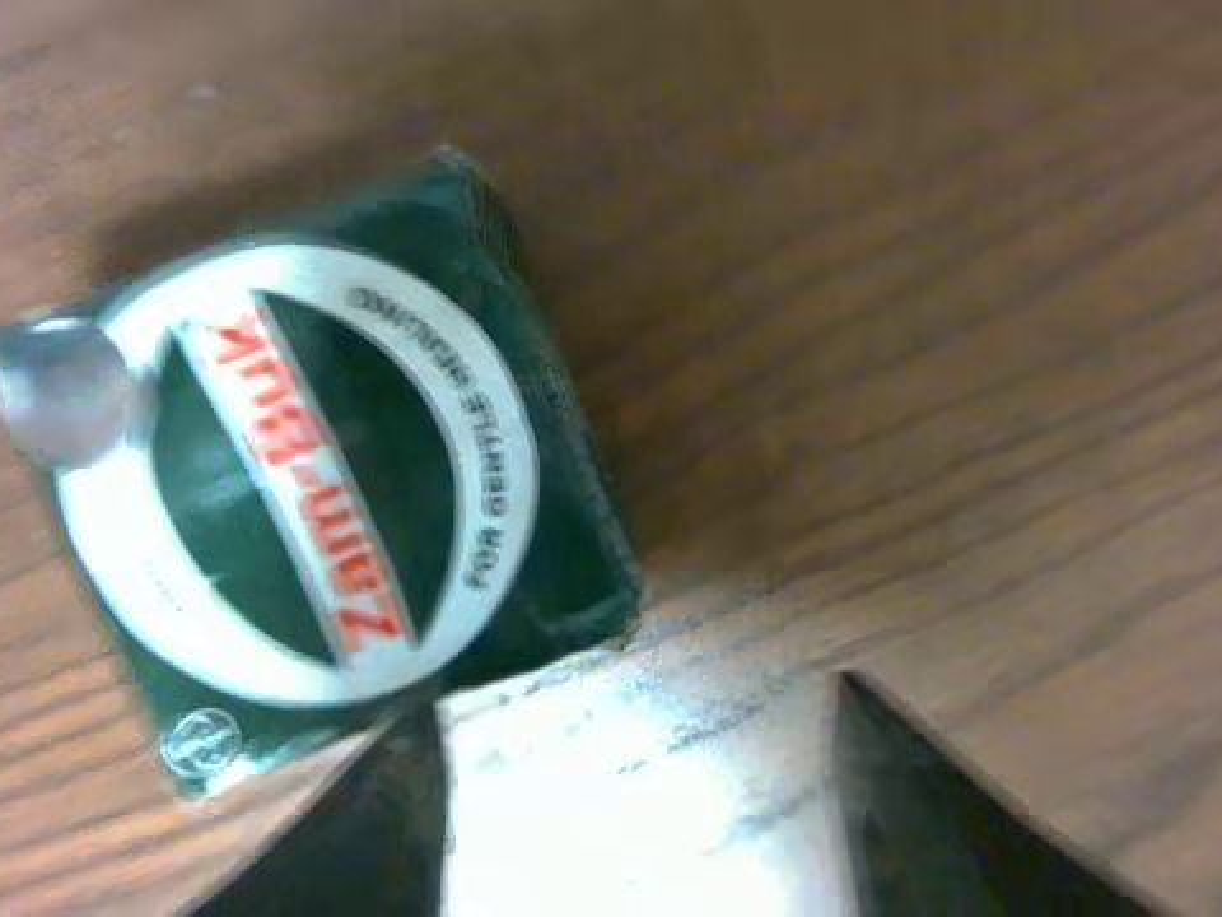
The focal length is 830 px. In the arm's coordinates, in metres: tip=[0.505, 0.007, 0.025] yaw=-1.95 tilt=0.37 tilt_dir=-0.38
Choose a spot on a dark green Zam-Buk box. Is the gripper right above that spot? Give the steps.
Dark green Zam-Buk box: pixel (347, 536)
Where the gripper would land: (613, 671)
Error right in the picture ≈ -0.032 m
Error up in the picture ≈ 0.025 m
Picture right, in the arm's axes = (cos(yaw), sin(yaw)) = (cos(-1.95), sin(-1.95)) = (-0.370, -0.929)
Picture up, in the arm's axes = (-sin(yaw), cos(yaw)) = (0.929, -0.370)
Move = error right × picture right + error up × picture up = -0.032 × (-0.370, -0.929) + 0.025 × (0.929, -0.370) = (0.035, 0.020) m
Target = tip + move = (0.505, 0.007) + (0.035, 0.020) = (0.540, 0.027) m
Length of the move = √(0.035² + 0.020²) = 0.040 m
Lined up (within 0.02 m)? 0.040 ≥ 0.02, so no
